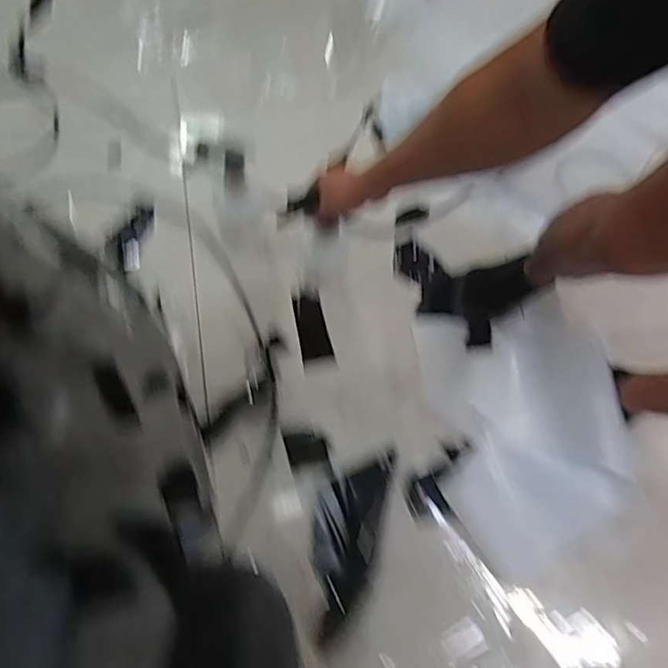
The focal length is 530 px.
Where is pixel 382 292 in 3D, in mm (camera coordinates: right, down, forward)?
(90, -78, 997)

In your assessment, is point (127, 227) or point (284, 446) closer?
point (284, 446)

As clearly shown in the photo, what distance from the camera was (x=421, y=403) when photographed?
935 mm

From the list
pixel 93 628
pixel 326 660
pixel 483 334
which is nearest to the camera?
pixel 93 628

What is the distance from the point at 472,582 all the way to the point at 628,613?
243 mm

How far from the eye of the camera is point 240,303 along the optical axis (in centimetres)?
93.4

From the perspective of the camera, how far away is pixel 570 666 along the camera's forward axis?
2.822 ft

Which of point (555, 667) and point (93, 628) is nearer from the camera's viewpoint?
point (93, 628)

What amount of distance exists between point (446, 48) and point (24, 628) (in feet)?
4.063

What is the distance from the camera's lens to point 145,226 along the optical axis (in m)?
1.011

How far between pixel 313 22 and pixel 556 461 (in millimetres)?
1150

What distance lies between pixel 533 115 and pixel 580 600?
2.600 feet

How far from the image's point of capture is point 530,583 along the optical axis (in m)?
0.895

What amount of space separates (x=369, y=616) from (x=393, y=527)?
0.142m

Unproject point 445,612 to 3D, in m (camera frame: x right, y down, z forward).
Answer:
(0.182, 0.455, 0.885)

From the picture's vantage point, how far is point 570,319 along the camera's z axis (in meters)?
0.972

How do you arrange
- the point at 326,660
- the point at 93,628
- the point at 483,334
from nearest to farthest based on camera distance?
the point at 93,628, the point at 326,660, the point at 483,334

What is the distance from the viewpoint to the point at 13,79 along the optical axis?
986 millimetres

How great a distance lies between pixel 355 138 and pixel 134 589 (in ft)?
2.980

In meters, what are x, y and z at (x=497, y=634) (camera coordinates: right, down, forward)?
(0.264, 0.487, 0.883)

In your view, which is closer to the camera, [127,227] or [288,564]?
[288,564]

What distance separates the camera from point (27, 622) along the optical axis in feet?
1.589

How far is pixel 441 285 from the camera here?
0.976 metres
